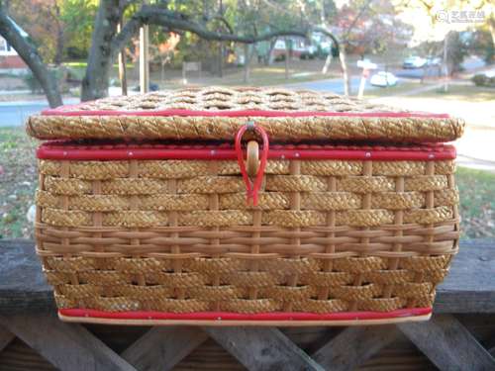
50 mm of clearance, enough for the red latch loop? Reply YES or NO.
YES

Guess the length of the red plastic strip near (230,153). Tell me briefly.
Somewhere around 283 mm.

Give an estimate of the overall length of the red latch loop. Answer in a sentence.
It's 56 mm long.

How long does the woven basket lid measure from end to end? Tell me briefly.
About 290 mm.

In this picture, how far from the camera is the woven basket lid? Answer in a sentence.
Its depth is about 544 mm.

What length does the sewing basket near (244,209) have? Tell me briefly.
around 290 mm

